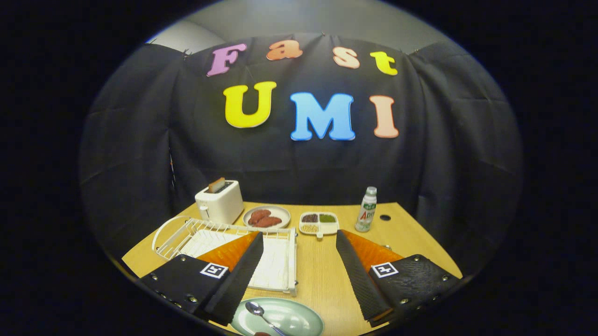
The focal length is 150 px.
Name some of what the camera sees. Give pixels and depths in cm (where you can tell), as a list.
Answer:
- white toaster (219,202): 48.4 cm
- white wire dish rack (275,266)
- small bottle (366,209): 48.5 cm
- metal spoon (260,313)
- pale green plate (299,322)
- light wooden table (322,275): 32.7 cm

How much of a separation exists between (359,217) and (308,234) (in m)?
0.202

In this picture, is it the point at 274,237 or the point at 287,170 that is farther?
the point at 287,170

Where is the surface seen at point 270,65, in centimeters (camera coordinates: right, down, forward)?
(-20.2, -76.3, 68.5)

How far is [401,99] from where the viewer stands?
2.397 ft

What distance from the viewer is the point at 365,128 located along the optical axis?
2.613ft

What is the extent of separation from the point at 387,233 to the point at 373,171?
1.550 feet

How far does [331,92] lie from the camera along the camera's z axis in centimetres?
74.4

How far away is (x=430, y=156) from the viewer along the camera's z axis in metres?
0.718

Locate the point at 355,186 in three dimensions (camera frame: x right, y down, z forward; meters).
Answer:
(0.313, 0.085, 0.877)

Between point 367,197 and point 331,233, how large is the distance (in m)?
0.198

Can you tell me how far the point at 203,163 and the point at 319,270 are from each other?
35.82 inches

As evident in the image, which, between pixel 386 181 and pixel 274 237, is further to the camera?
pixel 386 181

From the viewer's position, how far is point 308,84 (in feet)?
2.395

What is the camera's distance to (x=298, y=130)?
2.626ft

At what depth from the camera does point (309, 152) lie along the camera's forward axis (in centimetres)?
83.1

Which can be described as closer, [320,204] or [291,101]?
[291,101]

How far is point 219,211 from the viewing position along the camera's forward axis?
48.1 cm
